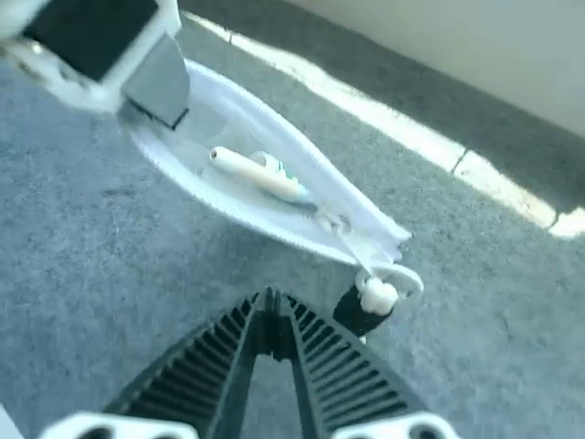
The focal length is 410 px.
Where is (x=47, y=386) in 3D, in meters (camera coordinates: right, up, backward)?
(-0.159, -0.103, -0.255)

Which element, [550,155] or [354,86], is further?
[354,86]

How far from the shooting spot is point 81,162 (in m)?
0.369

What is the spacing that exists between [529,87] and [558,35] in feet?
0.189

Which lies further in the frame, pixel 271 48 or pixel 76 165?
pixel 271 48

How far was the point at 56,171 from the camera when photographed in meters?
0.360

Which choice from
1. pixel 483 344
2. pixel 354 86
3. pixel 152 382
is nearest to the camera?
pixel 152 382

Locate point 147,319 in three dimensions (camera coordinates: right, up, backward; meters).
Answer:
(-0.106, -0.068, -0.283)

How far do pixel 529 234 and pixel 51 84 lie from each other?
34.6 centimetres

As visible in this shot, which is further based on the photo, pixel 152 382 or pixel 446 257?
pixel 446 257

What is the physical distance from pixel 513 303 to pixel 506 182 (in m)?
0.124

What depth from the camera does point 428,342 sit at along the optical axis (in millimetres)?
282

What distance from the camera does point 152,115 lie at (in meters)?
0.158

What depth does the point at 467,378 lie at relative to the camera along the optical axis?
10.58 inches

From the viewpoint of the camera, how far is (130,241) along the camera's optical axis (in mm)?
320

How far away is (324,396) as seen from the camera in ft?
0.281

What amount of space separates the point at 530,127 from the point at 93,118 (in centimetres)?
43.8

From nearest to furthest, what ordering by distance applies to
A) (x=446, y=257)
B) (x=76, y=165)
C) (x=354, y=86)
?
(x=446, y=257)
(x=76, y=165)
(x=354, y=86)

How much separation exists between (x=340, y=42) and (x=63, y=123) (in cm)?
32.2

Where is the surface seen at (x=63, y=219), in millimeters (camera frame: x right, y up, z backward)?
(-191, 1, -330)

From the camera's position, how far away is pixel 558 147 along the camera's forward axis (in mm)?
406

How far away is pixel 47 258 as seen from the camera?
309 mm

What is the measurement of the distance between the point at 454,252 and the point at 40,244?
0.321 meters
